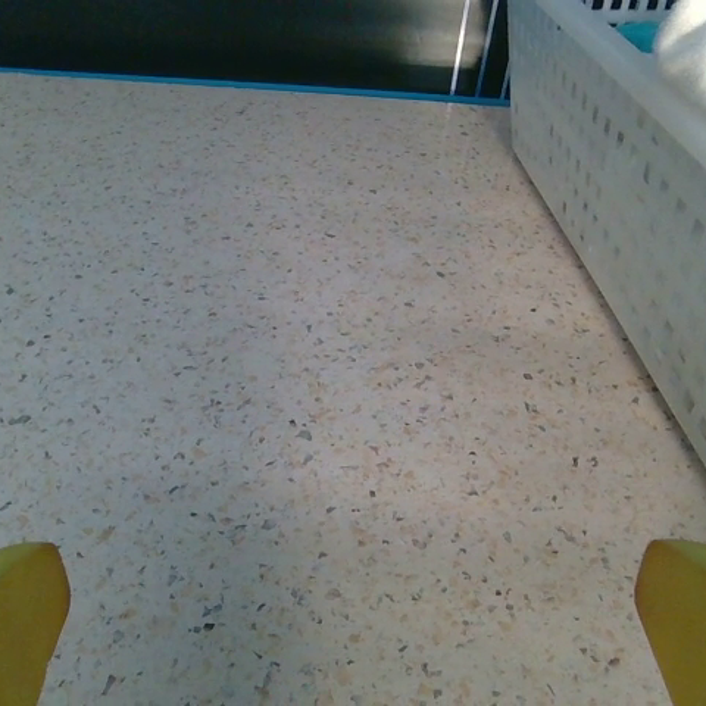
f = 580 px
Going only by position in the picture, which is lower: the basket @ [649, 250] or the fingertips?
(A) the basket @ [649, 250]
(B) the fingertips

B

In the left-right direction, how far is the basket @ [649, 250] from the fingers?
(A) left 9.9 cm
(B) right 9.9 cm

B

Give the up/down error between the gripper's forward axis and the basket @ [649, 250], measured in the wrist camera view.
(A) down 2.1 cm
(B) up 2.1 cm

B

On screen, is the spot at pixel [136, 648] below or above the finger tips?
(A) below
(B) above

A

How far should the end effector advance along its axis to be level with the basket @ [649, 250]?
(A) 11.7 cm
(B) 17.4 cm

A

